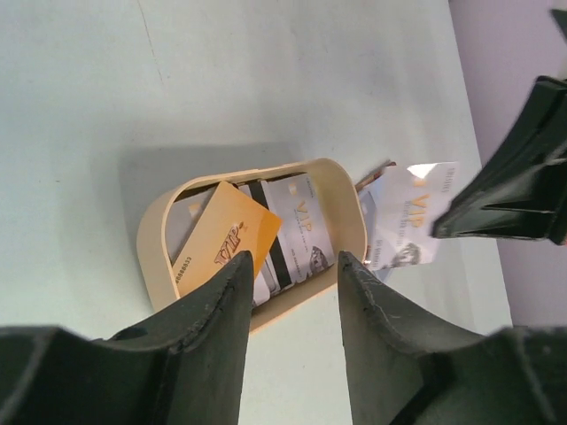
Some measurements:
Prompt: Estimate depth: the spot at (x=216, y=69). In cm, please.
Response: ~31.0 cm

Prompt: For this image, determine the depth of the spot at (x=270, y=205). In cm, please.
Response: ~30.5 cm

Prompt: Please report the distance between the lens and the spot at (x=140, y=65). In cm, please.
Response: ~26.4 cm

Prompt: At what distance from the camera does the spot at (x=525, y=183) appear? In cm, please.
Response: ~24.9 cm

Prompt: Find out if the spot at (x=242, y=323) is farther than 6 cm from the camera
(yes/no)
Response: yes

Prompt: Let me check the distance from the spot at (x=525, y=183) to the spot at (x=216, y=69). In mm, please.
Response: ~245 mm

